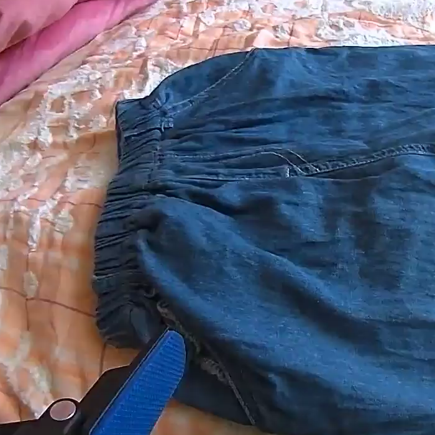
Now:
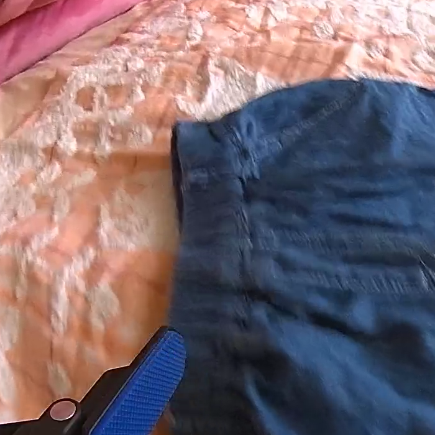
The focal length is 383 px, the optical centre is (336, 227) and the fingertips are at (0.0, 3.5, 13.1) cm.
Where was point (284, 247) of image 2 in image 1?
[182, 162]
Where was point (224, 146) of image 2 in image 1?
[149, 111]
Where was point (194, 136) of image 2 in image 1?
[128, 108]
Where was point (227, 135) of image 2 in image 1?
[151, 104]
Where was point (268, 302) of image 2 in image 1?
[163, 193]
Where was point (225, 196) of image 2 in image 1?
[147, 140]
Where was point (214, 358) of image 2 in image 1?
[123, 231]
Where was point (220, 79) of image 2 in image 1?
[156, 74]
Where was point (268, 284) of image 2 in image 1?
[164, 183]
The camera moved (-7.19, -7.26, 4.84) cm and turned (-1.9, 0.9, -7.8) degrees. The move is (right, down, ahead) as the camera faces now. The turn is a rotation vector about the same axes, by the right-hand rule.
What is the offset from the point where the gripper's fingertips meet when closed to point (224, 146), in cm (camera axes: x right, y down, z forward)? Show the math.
Match in image 1: (149, 111)
Lens distortion: too large to triangulate
Depth by eye: about 21.3 cm
Right of the camera: about -6.5 cm
Down from the camera: about -4.7 cm
Offset = (right, down, depth) - fingertips = (-6.5, -4.7, 21.3) - (0.0, 3.5, 13.1) = (-6.5, -8.2, 8.2) cm
Between the fingers? no
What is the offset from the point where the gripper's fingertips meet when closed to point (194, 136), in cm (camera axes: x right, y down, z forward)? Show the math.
Match in image 1: (128, 108)
Lens distortion: too large to triangulate
Depth by eye: about 21.4 cm
Right of the camera: about -8.5 cm
Down from the camera: about -5.5 cm
Offset = (right, down, depth) - fingertips = (-8.5, -5.5, 21.4) - (0.0, 3.5, 13.1) = (-8.5, -9.0, 8.3) cm
Between the fingers? no
